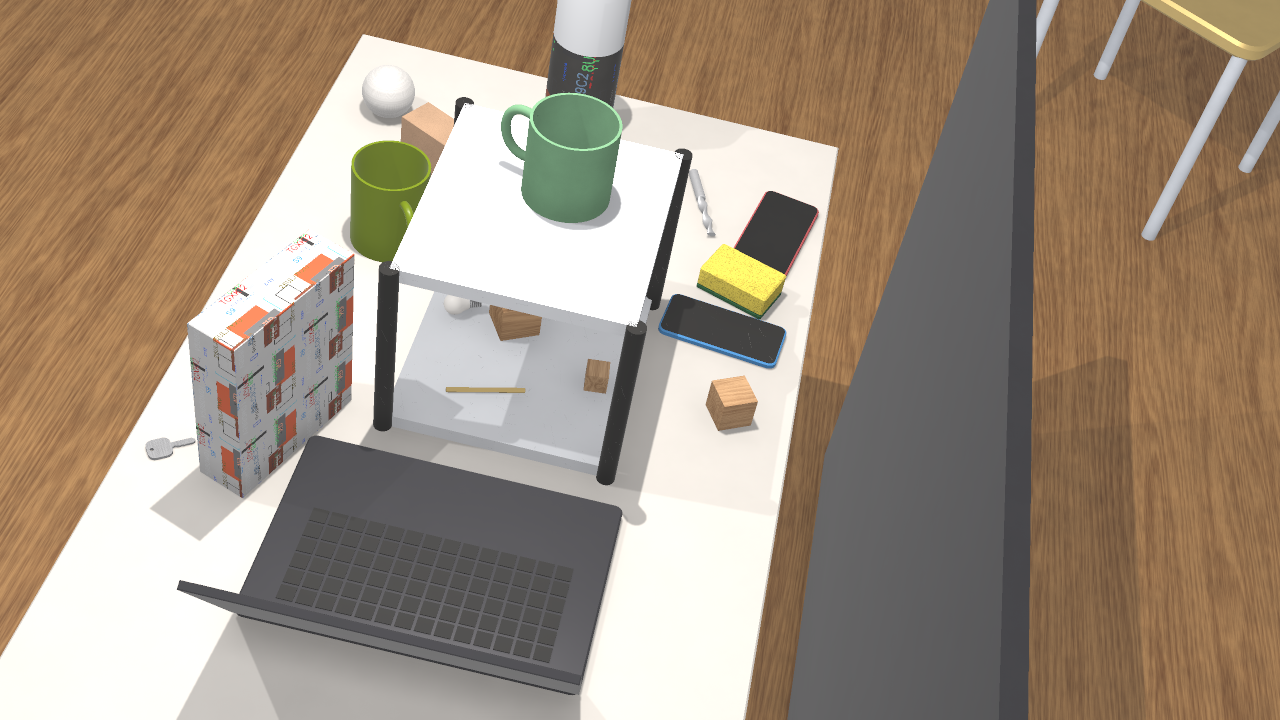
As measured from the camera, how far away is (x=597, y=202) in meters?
1.536

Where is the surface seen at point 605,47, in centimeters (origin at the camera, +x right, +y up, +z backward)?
(-4.2, 37.8, -185.9)

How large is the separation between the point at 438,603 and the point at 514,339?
1.181 ft

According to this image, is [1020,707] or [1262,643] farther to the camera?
[1262,643]

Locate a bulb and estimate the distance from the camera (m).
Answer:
(459, 304), 1.707 m

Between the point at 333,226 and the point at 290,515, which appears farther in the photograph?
the point at 333,226

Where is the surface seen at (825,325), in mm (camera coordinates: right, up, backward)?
(328, 61, -2723)

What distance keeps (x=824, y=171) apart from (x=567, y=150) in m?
0.639

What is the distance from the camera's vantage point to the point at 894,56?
131.81 inches

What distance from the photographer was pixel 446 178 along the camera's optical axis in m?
1.560

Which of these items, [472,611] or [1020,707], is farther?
[472,611]

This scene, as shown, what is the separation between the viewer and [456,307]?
1706 mm

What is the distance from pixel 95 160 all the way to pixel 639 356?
64.28 inches

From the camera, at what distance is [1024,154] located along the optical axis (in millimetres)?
1473

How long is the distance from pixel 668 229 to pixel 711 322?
0.454 feet

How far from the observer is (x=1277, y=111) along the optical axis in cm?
312.8

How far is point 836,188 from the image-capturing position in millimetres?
2998

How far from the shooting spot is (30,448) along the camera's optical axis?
228.2 centimetres
